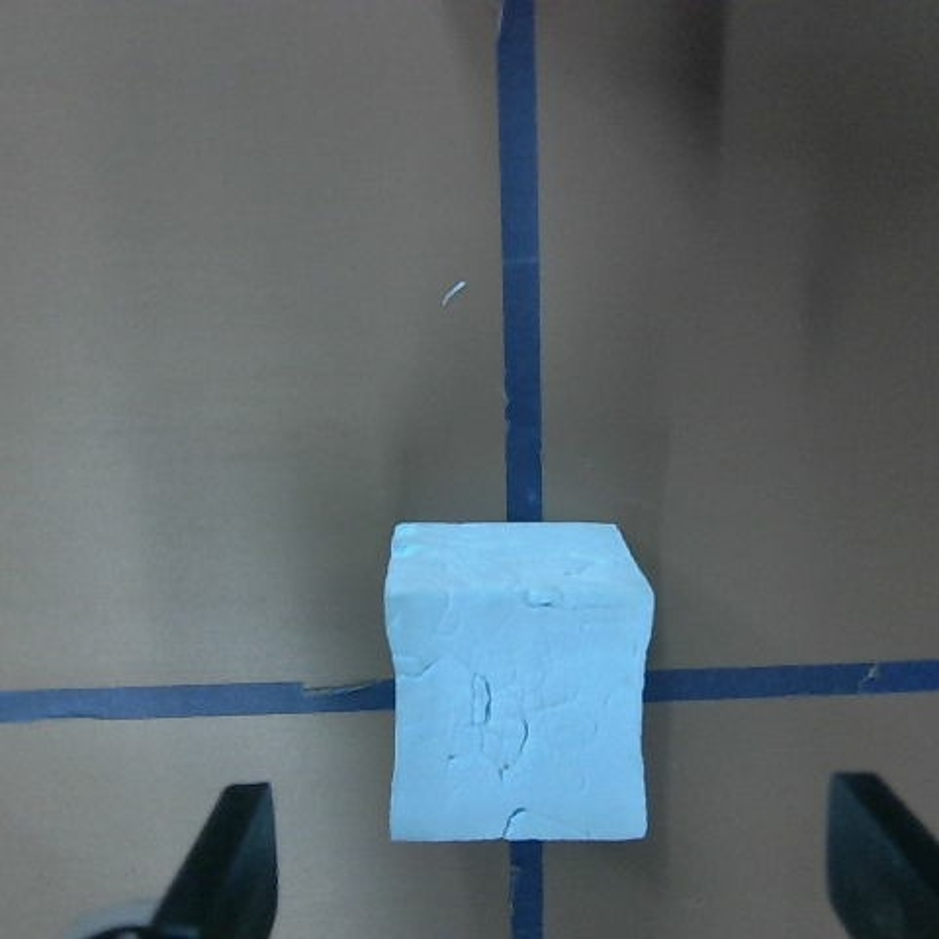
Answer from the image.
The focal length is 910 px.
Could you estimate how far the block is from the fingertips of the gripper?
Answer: about 1.5 inches
